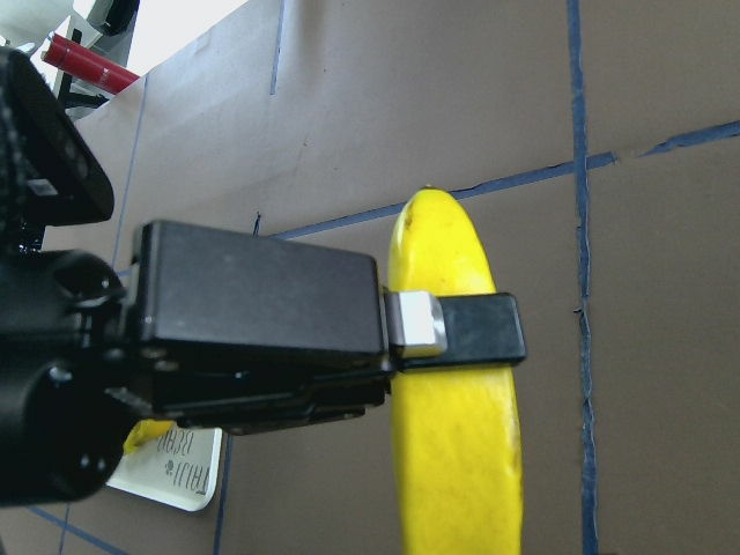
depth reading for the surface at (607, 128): 395 mm
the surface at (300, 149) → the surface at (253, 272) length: 548 mm
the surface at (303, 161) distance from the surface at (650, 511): 485 mm
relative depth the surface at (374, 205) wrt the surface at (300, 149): -102 mm
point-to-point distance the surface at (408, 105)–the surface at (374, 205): 105 mm
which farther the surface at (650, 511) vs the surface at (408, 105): the surface at (408, 105)
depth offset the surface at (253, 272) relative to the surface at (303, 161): -516 mm
